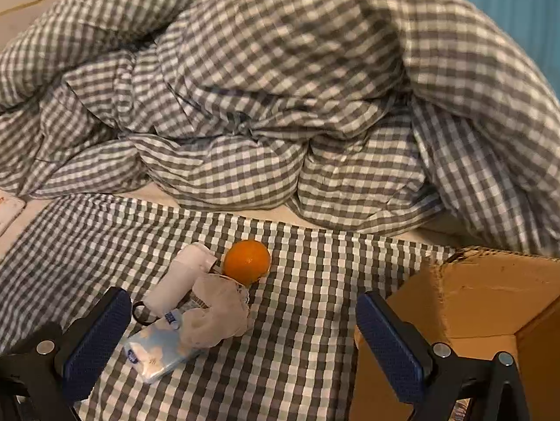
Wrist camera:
| the white tissue at (204, 328) width estimate | 6 cm |
| viewer distance to the white bottle at (195, 259) | 30 cm |
